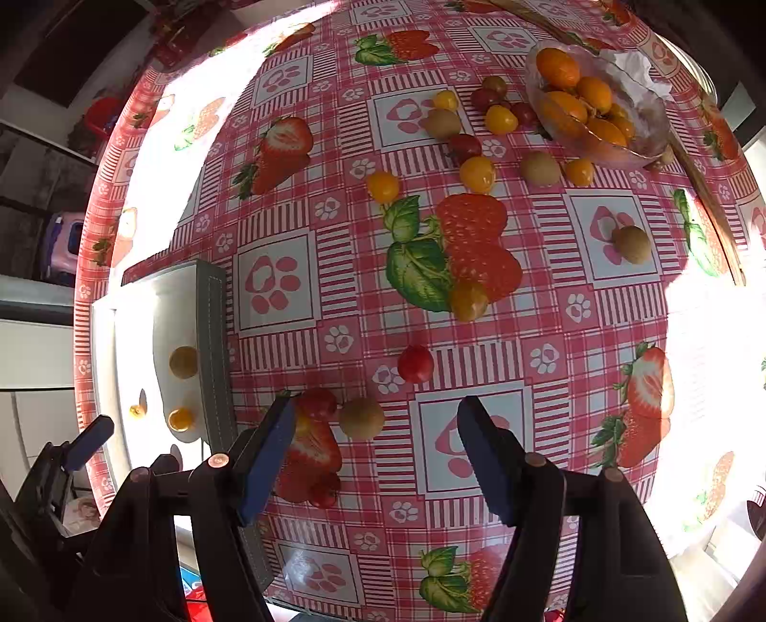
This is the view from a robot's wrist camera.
Prompt: If this photo were printed on clear film and viewed from the back, would the yellow tomato @ (381, 184) be on the left or right of the yellow-orange tomato @ (498, 119)?
Response: right

Prompt: Seen from the camera, in which direction would pushing the yellow-orange tomato @ (498, 119) sideways first bring it nearer to the yellow tomato @ (381, 184): right or left?
Response: left

